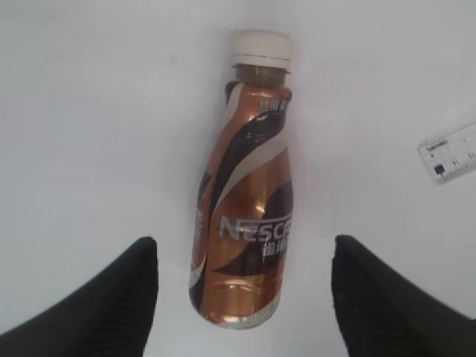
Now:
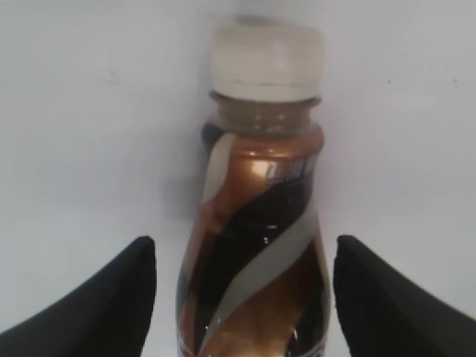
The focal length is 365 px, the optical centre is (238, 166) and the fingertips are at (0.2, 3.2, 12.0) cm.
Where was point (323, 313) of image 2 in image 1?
[289, 197]
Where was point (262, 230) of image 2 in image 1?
[256, 137]
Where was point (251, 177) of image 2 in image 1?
[251, 107]
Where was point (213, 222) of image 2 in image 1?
[228, 135]
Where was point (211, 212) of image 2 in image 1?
[227, 129]
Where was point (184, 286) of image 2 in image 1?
[206, 177]
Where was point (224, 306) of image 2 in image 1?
[231, 181]
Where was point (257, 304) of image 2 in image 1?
[250, 180]
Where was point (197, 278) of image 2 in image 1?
[216, 167]
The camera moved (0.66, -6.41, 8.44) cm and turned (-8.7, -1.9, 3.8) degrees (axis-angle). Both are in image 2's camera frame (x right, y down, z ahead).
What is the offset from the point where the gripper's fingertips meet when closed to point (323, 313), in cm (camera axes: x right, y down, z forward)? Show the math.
Same point in image 1: (289, 197)
Lens distortion: small
Without the rotation = (289, 197) rotated by (8.7, 1.9, -3.8) degrees = (301, 138)
Parallax in y = 138 - 313 = -175 px
Pixels from centre = 138 - 166 = -28 px
Depth = (focal length * move down - pixels from centre * move ahead) / parallax = (365 * (-6.41) - (-28) * 8.44) / (-175) = (-2339.65 - (-236.32)) / (-175) = -2103.33 / (-175) = 12.0 cm
Right of the camera = (x - centre x) * depth / focal length = (323 - 238) * 12.0 / 365 = 2.8 cm
Down from the camera = (y - centre y) * depth / focal length = (313 - 166) * 12.0 / 365 = 4.8 cm
From the fingertips = (right, down, depth) - fingertips = (2.8, 4.8, 12.0) - (0.2, 3.2, 12.0) = (2.6, 1.6, 0.0) cm
Would closing now pinch that exact spot? maybe
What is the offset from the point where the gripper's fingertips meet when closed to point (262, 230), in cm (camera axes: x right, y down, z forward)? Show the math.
Same point in image 1: (256, 137)
Lens distortion: small
Without the rotation = (256, 137) rotated by (8.7, 1.9, -3.8) degrees = (265, 78)
Parallax in y = 78 - 230 = -152 px
Pixels from centre = 78 - 166 = -88 px
Depth = (focal length * move down - pixels from centre * move ahead) / parallax = (365 * (-6.41) - (-88) * 8.44) / (-152) = (-2339.65 - (-742.72)) / (-152) = -1596.93 / (-152) = 10.5 cm
Right of the camera = (x - centre x) * depth / focal length = (262 - 238) * 10.5 / 365 = 0.7 cm
Down from the camera = (y - centre y) * depth / focal length = (230 - 166) * 10.5 / 365 = 1.8 cm
From the fingertips = (right, down, depth) - fingertips = (0.7, 1.8, 10.5) - (0.2, 3.2, 12.0) = (0.5, -1.4, -1.5) cm
Would closing now pinch that exact spot? no
